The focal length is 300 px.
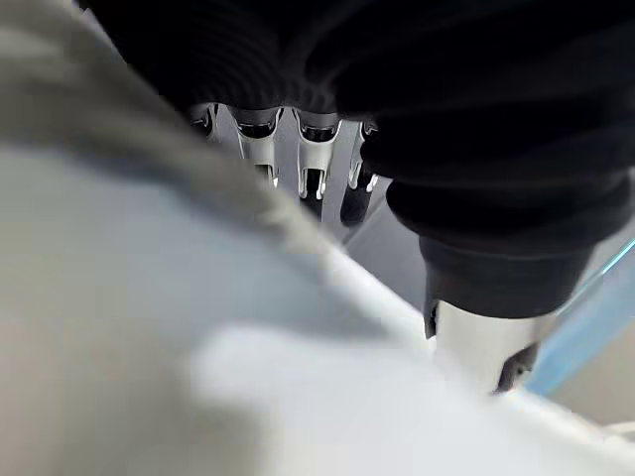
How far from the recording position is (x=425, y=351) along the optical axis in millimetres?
104

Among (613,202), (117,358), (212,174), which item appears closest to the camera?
(613,202)

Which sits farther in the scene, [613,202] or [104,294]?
[104,294]

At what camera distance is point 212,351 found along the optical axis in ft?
0.238

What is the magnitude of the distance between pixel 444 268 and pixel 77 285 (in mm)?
79

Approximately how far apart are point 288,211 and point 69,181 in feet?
0.185

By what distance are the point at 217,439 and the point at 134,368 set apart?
2.4 cm

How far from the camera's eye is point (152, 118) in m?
0.087

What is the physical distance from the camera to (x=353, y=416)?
0.081 m

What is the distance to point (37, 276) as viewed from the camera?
0.063 metres

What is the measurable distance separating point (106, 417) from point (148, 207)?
49 mm

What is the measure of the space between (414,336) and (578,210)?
0.075m

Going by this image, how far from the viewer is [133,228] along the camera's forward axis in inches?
2.96

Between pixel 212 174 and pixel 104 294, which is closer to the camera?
pixel 104 294

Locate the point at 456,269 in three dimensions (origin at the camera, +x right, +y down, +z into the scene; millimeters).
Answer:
(27, 4, 62)

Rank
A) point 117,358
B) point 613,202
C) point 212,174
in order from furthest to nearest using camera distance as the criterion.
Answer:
point 212,174 → point 117,358 → point 613,202

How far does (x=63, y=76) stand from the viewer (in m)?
0.078

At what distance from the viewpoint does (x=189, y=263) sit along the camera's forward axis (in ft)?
0.256

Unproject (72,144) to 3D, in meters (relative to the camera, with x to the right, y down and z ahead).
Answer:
(-0.063, -0.026, 0.075)

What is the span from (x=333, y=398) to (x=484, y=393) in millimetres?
55

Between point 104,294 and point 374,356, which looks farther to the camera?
point 374,356

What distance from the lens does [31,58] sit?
0.245ft

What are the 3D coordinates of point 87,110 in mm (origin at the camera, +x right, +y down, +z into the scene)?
(-63, -36, 79)
